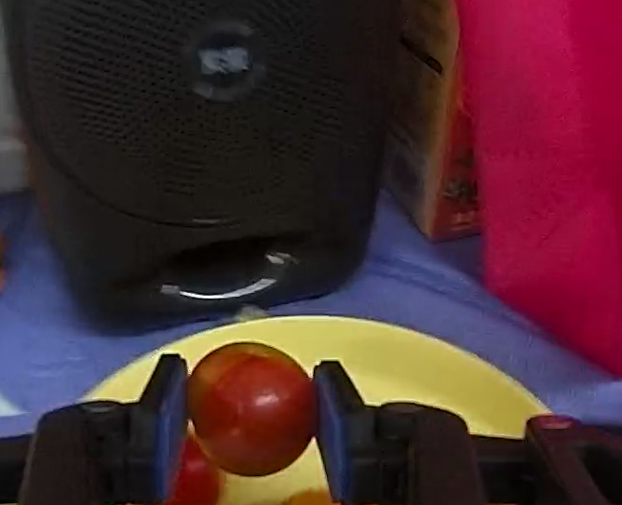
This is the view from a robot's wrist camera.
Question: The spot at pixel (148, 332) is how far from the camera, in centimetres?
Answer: Approximately 26.4 cm.

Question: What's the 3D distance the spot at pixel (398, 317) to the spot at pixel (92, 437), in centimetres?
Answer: Approximately 19.6 cm.

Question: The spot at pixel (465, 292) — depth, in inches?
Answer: Approximately 11.5 in.

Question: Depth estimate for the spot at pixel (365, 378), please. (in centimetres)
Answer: Approximately 24.8 cm.

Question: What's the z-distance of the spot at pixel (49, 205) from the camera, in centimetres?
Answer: Approximately 22.1 cm.

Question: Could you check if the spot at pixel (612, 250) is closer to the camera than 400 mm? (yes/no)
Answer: Yes.

